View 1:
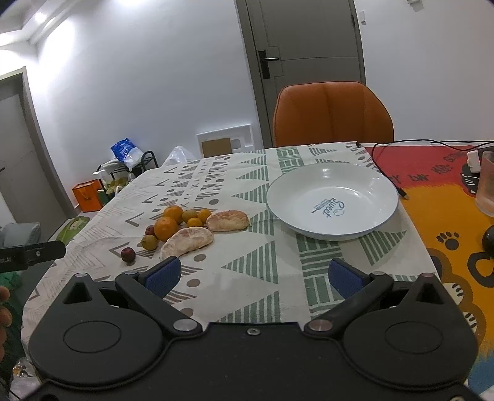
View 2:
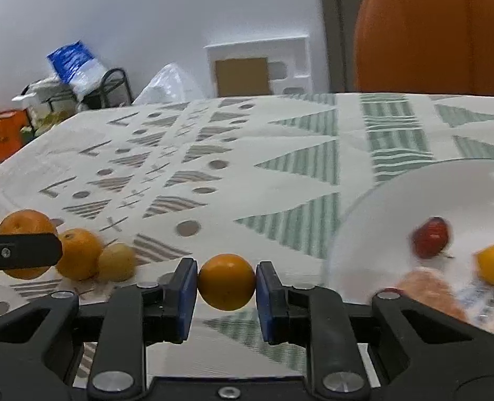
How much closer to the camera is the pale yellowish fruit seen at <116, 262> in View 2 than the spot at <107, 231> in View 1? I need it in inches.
7 in

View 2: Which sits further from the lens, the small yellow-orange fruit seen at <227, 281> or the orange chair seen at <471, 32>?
the orange chair

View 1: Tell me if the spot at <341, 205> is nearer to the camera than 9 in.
no

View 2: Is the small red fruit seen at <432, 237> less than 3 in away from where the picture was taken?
no

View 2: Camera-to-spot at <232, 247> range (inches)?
11 in

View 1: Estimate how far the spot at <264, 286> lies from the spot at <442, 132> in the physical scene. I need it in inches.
41 in

